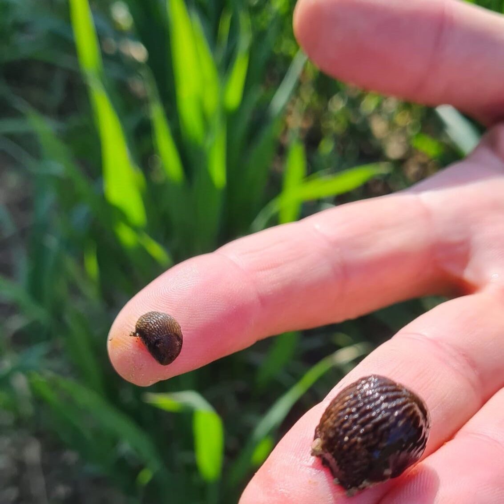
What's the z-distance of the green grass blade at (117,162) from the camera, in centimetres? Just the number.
34.8

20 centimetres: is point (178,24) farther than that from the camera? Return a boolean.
true

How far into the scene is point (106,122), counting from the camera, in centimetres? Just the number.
34.4

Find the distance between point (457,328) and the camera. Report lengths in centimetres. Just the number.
32.1

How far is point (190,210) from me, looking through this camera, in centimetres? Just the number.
37.3

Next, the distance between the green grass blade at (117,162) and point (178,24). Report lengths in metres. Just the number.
0.065

